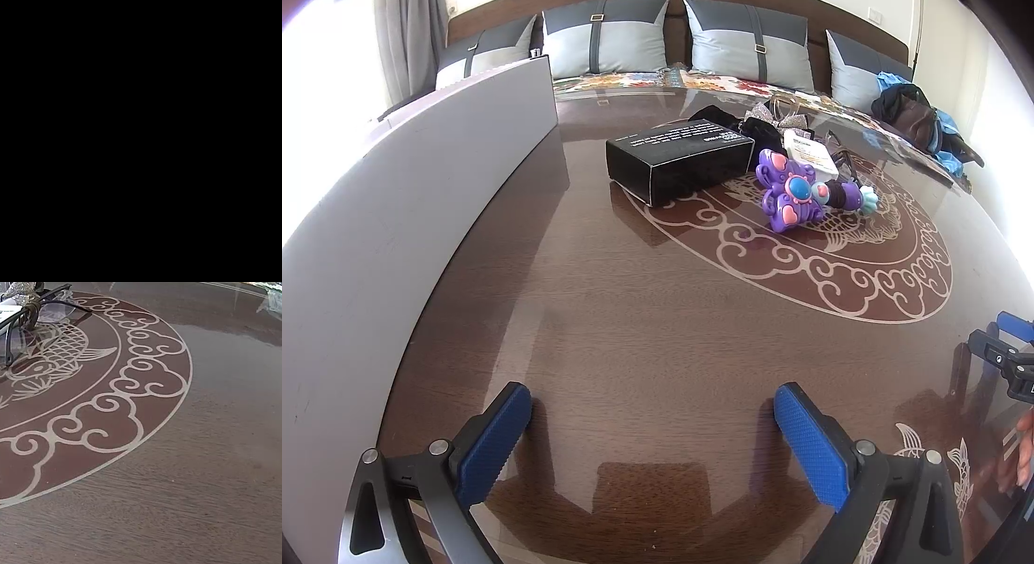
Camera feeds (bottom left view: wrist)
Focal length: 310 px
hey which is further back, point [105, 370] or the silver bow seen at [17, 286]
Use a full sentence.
Of point [105, 370] and the silver bow seen at [17, 286], the one with the larger depth is the silver bow seen at [17, 286].
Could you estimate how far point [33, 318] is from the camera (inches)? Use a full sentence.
Point [33, 318] lies at roughly 9.6 inches from the camera.
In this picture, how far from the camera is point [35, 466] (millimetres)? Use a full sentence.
Point [35, 466] appears at a camera distance of 142 millimetres.
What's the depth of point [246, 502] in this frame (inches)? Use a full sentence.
Point [246, 502] appears at a camera distance of 5.5 inches.
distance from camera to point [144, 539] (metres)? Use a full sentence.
The estimated depth of point [144, 539] from the camera is 0.119 metres.
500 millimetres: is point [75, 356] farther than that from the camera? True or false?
false
